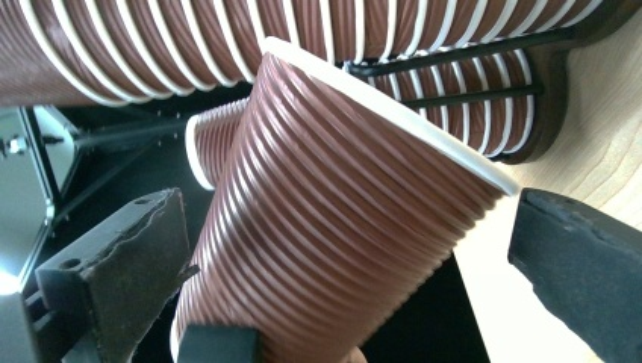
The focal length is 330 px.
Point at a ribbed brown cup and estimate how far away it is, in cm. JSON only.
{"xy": [345, 203], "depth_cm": 8.0}
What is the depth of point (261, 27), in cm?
15.0
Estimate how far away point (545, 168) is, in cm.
23.5
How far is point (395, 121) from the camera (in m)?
0.072
